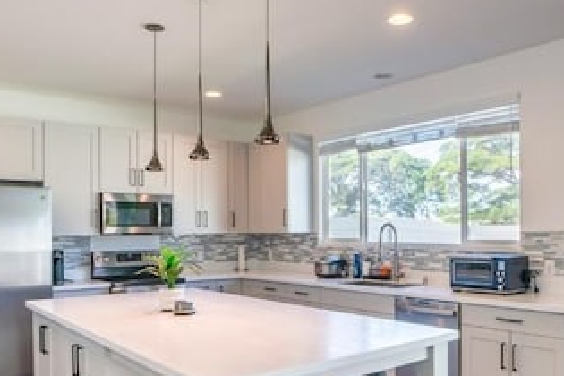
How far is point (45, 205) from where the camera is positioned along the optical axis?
4.72m

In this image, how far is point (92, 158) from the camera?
530 cm

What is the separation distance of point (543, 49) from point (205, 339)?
9.99ft

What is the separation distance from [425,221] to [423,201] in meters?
0.17

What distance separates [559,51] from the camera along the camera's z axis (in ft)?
12.2

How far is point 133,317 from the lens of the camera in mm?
2895

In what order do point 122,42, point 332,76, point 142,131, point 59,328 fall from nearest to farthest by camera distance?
point 59,328
point 122,42
point 332,76
point 142,131

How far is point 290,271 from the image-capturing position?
6100mm

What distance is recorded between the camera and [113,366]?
2.52 meters

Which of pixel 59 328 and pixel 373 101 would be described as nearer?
pixel 59 328

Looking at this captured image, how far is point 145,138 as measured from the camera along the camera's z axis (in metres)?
5.60

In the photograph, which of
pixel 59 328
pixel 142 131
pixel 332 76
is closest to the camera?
pixel 59 328

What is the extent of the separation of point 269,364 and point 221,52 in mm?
2714

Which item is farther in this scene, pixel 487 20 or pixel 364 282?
pixel 364 282

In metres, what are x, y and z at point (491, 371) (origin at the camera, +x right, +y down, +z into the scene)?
(1.35, 1.18, 3.44)

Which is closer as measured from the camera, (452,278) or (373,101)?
(452,278)

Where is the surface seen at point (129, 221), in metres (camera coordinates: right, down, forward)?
(-1.42, 0.33, 5.41)

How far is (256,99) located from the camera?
554 cm

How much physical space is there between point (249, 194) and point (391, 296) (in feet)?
8.41

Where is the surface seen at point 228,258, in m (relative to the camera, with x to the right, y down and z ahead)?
(-0.60, 0.82, 6.45)

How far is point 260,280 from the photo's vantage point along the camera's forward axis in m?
5.52

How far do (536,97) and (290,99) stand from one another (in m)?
2.41

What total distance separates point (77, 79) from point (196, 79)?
0.98 m
